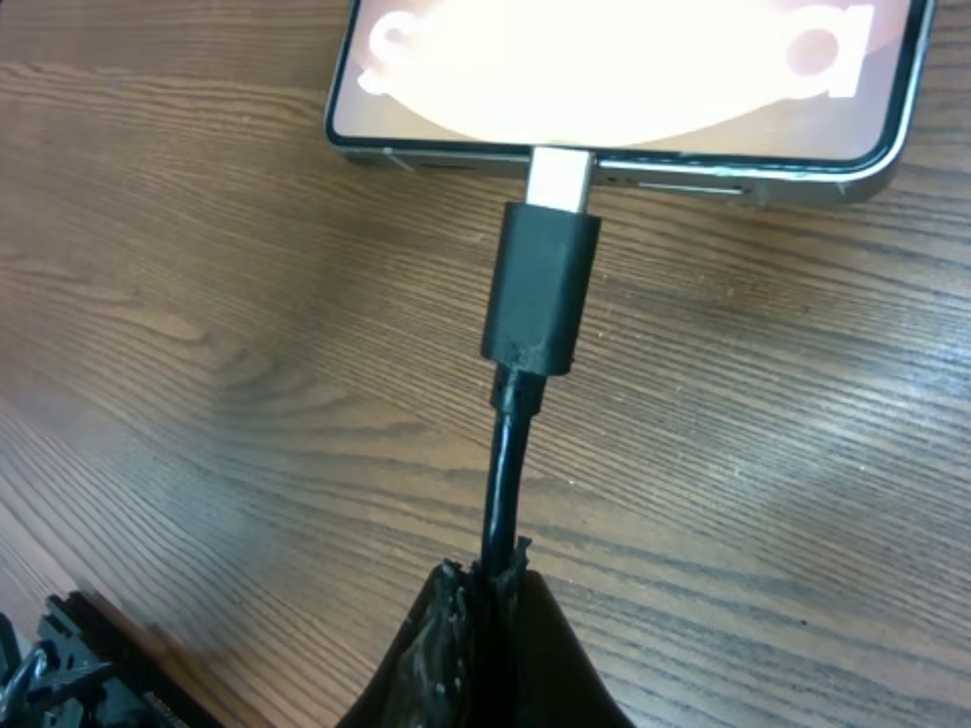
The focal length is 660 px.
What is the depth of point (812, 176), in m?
0.071
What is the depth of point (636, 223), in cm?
28.4
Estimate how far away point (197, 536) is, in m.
0.401
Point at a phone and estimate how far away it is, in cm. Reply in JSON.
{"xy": [727, 98], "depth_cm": 7.3}
